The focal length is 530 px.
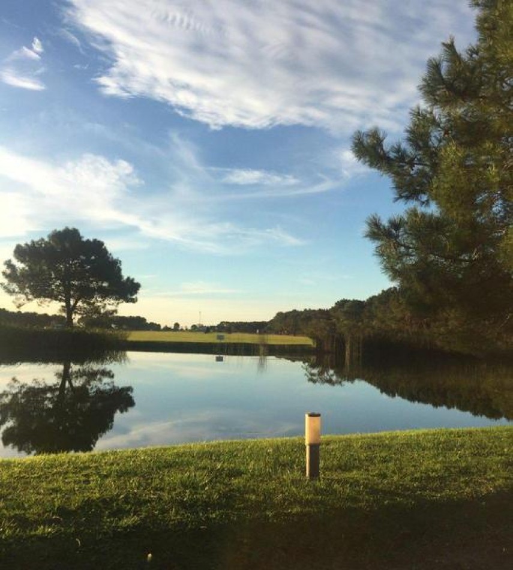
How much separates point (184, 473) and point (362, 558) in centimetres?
226

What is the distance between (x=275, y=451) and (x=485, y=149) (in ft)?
15.6

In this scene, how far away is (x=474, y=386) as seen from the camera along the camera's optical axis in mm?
23047

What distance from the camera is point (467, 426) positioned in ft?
44.4

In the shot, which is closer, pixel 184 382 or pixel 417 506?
pixel 417 506

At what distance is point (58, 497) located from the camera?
184 inches

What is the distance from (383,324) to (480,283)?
34633 mm

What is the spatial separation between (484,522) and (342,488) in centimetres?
125

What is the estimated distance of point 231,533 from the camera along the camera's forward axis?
13.4 feet

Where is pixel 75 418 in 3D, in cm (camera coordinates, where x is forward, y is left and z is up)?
(1330, 451, -333)

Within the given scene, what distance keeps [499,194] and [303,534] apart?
4847 mm

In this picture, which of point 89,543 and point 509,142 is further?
point 509,142

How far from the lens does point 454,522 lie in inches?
179

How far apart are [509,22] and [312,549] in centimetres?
588

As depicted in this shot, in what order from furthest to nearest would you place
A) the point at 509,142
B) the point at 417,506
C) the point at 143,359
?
the point at 143,359 > the point at 509,142 > the point at 417,506

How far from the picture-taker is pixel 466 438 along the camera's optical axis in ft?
27.7

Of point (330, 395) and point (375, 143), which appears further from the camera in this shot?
point (330, 395)

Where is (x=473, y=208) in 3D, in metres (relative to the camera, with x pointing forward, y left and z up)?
(6.71, -2.74, 0.96)

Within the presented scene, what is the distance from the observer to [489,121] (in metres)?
7.33

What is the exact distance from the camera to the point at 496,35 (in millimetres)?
6492

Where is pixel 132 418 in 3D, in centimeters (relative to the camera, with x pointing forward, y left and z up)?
(1362, 316, -342)

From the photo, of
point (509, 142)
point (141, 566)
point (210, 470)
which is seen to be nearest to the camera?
point (141, 566)

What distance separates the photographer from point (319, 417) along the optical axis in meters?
5.42
